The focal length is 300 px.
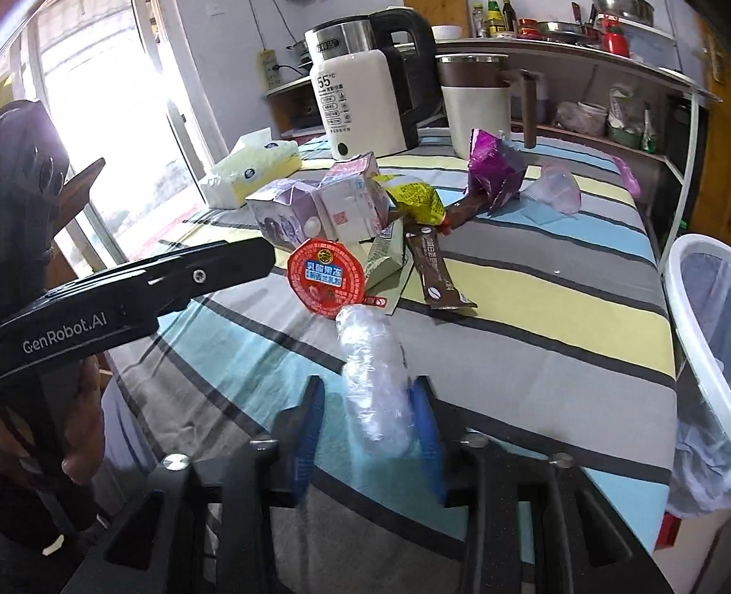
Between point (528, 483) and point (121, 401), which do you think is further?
point (121, 401)

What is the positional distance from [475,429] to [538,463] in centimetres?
4.3

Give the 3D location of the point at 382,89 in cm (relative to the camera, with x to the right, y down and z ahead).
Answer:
(2.3, -27.8, 32.5)

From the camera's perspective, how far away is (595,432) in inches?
3.48

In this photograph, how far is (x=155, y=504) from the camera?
46 mm

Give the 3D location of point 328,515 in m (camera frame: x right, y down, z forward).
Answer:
(-0.014, 0.085, 0.092)

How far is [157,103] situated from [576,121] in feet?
5.739

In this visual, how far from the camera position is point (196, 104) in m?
0.967

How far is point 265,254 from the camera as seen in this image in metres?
0.127

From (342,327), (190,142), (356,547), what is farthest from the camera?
(190,142)

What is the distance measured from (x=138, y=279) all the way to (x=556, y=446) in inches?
6.22

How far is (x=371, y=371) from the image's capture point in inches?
4.39

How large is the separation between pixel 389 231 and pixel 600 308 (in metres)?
0.148

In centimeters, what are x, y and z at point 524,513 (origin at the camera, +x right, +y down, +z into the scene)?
(6.0, 7.9, 7.6)

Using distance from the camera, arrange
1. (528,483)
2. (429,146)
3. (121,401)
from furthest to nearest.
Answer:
1. (429,146)
2. (121,401)
3. (528,483)

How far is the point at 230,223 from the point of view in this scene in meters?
0.336

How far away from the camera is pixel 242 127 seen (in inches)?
45.86

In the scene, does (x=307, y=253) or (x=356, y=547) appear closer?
(x=356, y=547)

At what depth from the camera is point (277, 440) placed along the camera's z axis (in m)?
0.078

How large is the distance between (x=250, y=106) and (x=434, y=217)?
140.6 cm

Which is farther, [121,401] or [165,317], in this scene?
[165,317]

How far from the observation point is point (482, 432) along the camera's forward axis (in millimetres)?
106

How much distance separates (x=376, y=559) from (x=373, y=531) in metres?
0.012
